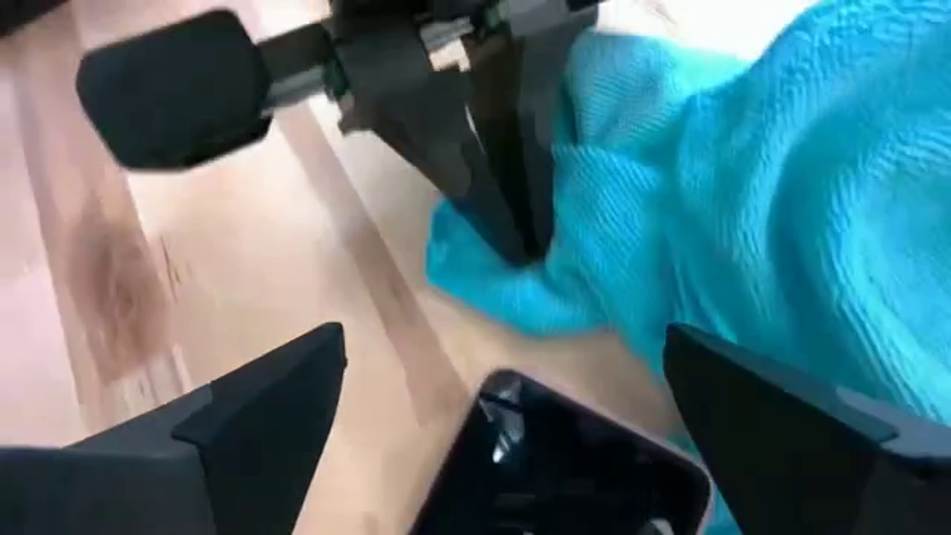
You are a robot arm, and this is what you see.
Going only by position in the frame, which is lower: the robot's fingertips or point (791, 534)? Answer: Point (791, 534)
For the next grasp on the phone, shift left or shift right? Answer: Right
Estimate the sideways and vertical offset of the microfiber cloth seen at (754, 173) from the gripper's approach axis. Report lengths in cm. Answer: Right by 6.3 cm and up by 3.5 cm
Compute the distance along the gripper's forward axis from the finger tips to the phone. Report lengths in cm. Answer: Roughly 2.6 cm
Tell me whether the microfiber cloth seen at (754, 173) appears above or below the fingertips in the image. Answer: Above
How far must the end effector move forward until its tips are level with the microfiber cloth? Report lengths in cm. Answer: Roughly 3.0 cm
